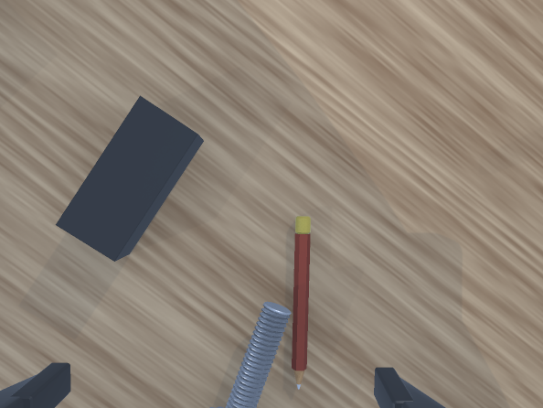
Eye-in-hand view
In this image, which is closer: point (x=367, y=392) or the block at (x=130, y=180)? I'd say the block at (x=130, y=180).
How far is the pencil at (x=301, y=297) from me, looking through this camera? Estimated at 9.3 inches.
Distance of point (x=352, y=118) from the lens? 9.6 inches from the camera.
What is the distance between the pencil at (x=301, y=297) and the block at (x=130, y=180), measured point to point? The distance is about 4.3 inches.
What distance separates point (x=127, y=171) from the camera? Its depth is about 8.3 inches.
